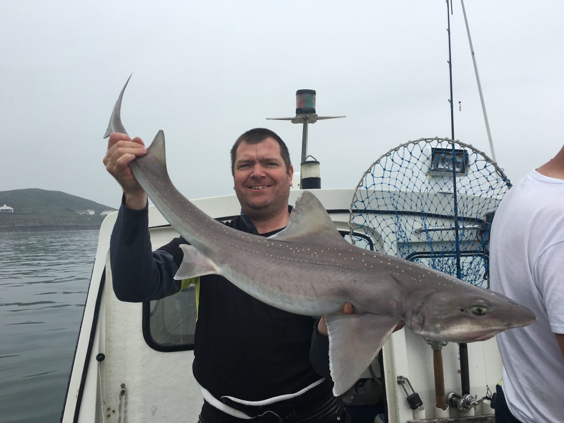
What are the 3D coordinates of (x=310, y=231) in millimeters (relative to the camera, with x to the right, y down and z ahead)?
(151, 107, 2006)

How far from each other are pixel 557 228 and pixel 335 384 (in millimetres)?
1108

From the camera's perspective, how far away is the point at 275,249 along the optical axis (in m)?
2.00

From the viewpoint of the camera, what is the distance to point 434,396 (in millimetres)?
3820

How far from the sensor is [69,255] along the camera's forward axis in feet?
124

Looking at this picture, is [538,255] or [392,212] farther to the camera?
[392,212]

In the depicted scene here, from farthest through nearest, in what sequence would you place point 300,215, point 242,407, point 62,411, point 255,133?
point 62,411 → point 255,133 → point 242,407 → point 300,215

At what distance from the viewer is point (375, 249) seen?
173 inches

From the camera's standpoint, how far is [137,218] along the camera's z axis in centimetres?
221

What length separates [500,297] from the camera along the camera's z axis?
1.54 metres

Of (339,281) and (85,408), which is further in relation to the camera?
(85,408)

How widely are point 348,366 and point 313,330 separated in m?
0.74

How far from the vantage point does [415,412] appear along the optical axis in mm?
3570

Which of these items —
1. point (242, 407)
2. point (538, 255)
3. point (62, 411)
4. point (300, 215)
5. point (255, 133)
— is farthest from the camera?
point (62, 411)

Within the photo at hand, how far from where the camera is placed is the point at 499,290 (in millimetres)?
1857

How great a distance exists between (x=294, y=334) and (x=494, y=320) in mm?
1245

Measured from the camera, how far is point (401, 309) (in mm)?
1673

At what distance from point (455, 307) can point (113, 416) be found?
365 cm

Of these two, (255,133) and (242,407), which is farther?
(255,133)

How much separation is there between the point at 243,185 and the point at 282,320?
0.98 metres

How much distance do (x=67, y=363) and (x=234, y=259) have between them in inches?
457

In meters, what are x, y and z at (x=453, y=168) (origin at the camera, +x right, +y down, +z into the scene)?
(1.79, -0.44, 3.92)

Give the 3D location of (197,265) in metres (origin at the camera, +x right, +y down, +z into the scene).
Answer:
(-0.46, 0.29, 2.07)
